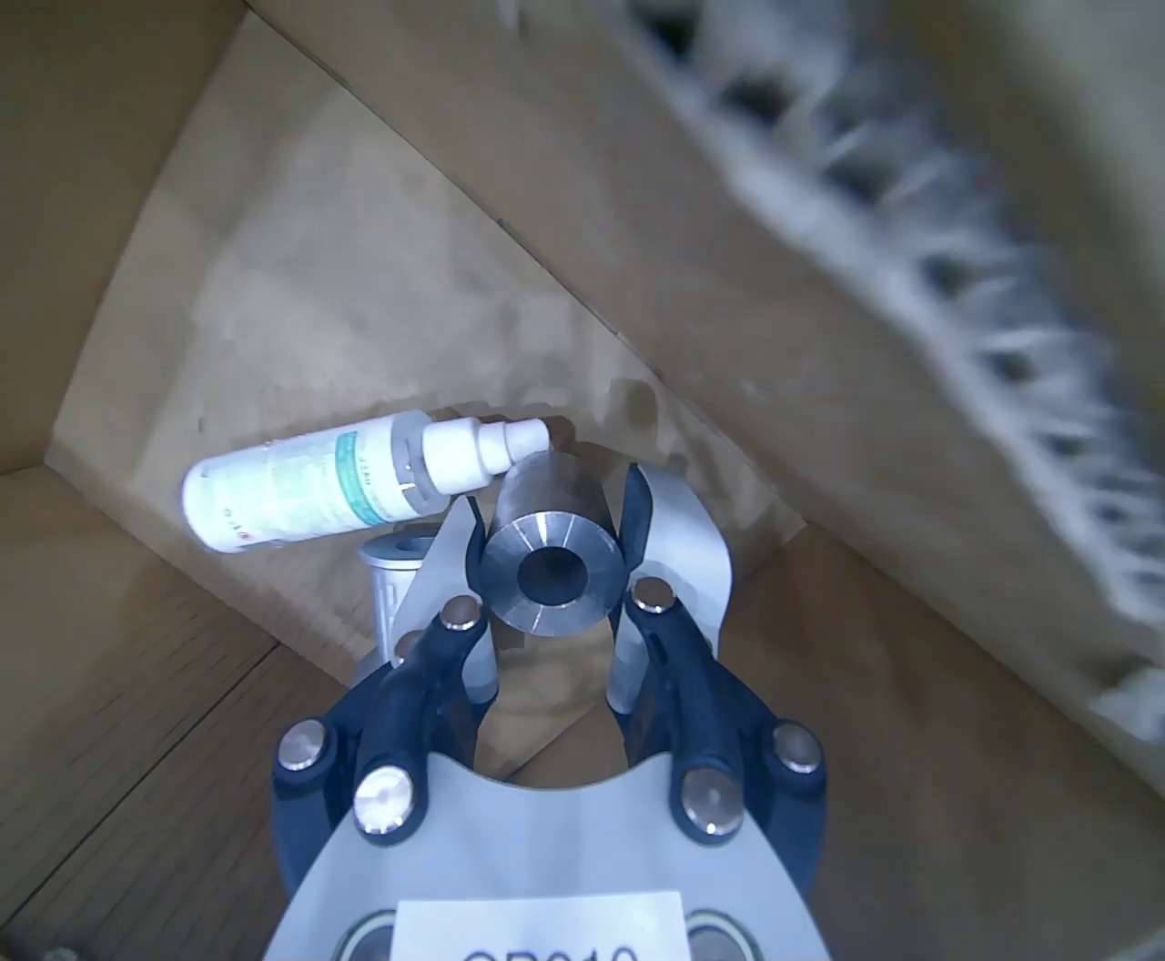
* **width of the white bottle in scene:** 3.7 cm
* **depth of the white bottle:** 15.3 cm
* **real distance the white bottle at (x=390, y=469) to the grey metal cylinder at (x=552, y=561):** 7.9 cm
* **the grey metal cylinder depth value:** 10.4 cm
